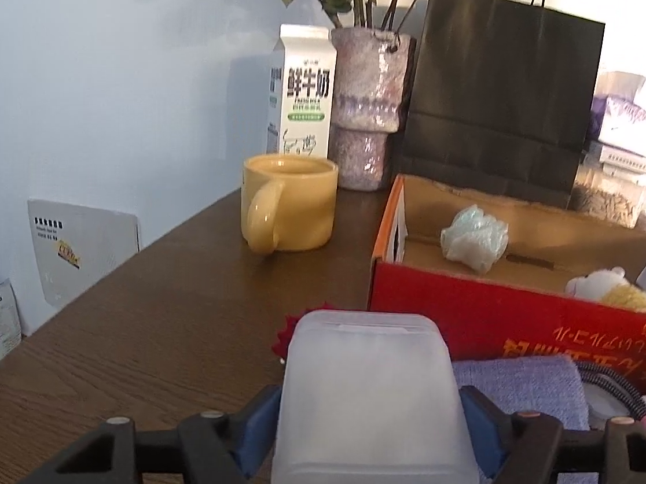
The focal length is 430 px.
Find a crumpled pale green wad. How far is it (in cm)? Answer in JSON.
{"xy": [473, 241], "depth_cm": 40.3}
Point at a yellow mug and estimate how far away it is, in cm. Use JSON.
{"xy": [291, 203], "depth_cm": 39.0}
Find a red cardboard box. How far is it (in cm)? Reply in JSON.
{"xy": [549, 319], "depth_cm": 25.1}
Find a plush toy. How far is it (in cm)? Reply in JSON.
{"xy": [606, 290], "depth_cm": 32.1}
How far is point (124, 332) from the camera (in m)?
0.269
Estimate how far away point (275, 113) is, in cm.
54.8
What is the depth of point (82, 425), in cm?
19.1
